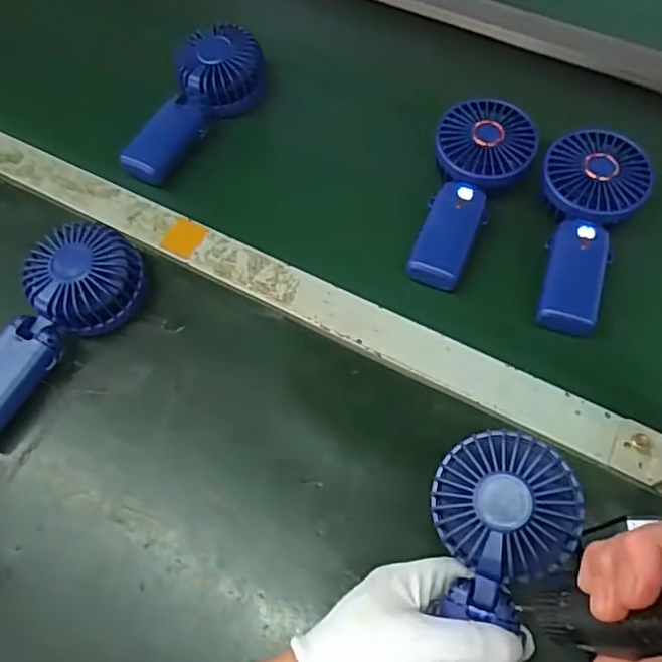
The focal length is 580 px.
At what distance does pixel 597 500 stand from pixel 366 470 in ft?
0.556

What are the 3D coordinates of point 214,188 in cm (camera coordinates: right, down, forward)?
(-11.6, -14.3, 58.1)

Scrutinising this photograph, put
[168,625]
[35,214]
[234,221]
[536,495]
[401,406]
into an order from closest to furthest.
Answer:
[536,495]
[168,625]
[401,406]
[35,214]
[234,221]

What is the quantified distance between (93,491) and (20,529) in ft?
0.165

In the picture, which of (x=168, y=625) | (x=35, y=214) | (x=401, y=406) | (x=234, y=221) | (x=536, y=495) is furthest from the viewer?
(x=234, y=221)

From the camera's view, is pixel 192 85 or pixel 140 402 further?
pixel 192 85

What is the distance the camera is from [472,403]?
16.83 inches

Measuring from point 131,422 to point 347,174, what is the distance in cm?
38.0

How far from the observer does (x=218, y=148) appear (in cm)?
57.1

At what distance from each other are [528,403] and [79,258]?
1.161 ft

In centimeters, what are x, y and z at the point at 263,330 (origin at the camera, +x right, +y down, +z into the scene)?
(-5.3, 0.0, 45.3)

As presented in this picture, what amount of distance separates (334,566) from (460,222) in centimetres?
28.5

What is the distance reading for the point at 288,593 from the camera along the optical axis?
1.243 feet

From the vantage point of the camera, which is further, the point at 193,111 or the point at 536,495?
the point at 193,111

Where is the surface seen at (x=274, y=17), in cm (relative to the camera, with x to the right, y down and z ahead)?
(-6.0, -33.3, 61.7)

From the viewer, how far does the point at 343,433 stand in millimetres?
421

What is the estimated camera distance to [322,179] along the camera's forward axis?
654 mm

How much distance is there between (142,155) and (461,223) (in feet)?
0.960

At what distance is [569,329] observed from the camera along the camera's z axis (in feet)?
1.476

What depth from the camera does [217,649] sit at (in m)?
0.366

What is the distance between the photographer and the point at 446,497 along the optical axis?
0.353 m

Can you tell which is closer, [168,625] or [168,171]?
[168,625]

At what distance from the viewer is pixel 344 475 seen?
40.9cm
